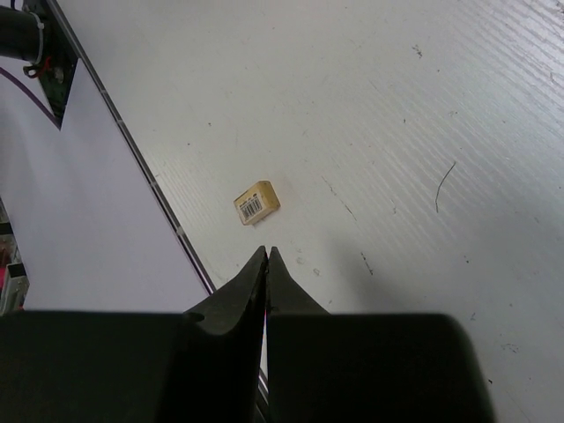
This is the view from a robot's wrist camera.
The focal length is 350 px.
1. Which direction and how far sideways to align the fingertips with the barcode label?
Left: 1.7 cm.
